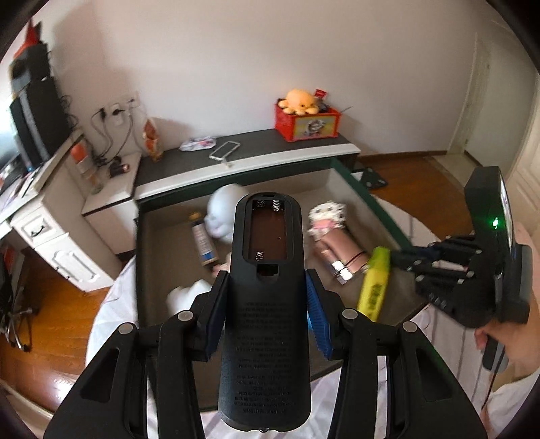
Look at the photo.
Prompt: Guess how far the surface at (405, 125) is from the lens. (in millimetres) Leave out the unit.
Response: 1477

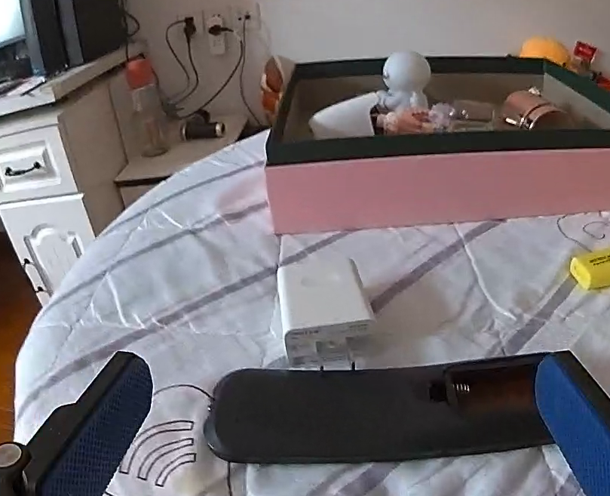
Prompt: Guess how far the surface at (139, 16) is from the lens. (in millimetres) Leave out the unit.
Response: 1237

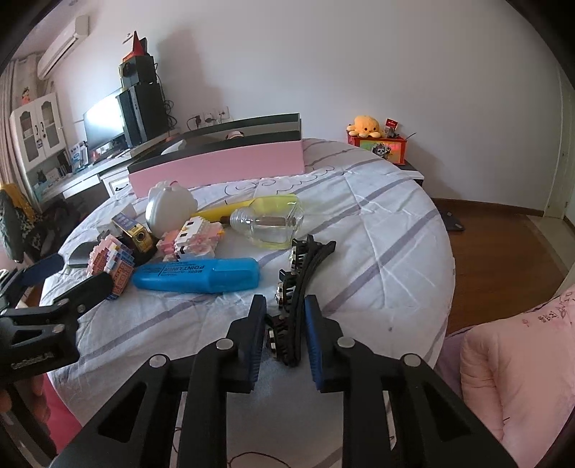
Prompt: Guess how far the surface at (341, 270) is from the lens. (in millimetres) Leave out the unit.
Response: 139

